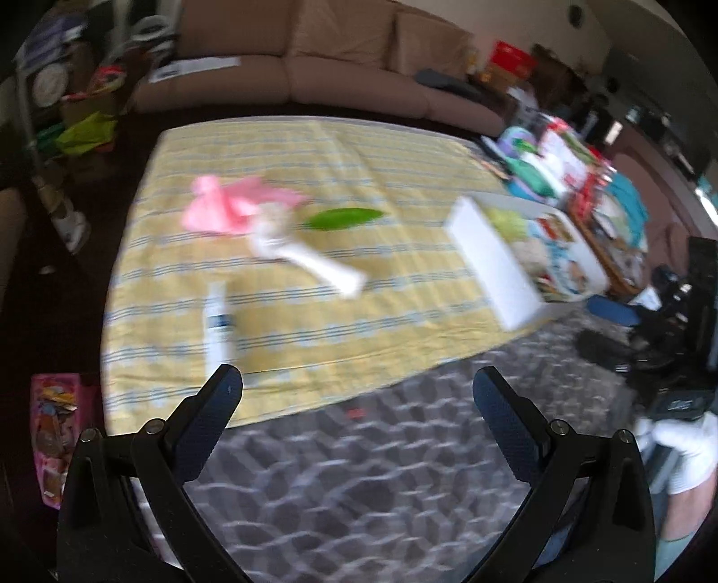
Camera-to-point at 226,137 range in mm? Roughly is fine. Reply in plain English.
The photo places the point at 226,137 at a depth of 397 millimeters.
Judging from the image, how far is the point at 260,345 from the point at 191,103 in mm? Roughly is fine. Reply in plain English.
Measured in 3D, the distance from the point at 260,345 to the point at 191,103 is 935 millimeters.
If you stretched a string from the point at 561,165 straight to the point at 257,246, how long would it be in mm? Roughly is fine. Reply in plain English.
The distance of the point at 561,165 from the point at 257,246 is about 797 millimeters.
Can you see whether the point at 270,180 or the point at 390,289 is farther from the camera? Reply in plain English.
Checking the point at 270,180 against the point at 390,289, the farther from the camera turns out to be the point at 270,180.
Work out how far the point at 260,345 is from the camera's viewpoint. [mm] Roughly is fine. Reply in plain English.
The point at 260,345 is at a depth of 228 millimeters.
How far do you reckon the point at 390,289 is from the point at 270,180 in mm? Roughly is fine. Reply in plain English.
Taking depth into account, the point at 390,289 and the point at 270,180 are 226 millimeters apart.
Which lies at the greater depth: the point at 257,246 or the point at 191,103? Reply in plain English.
Of the point at 257,246 and the point at 191,103, the camera is farther from the point at 191,103.
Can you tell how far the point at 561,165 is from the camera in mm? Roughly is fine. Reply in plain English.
The point at 561,165 lies at roughly 562 millimeters from the camera.
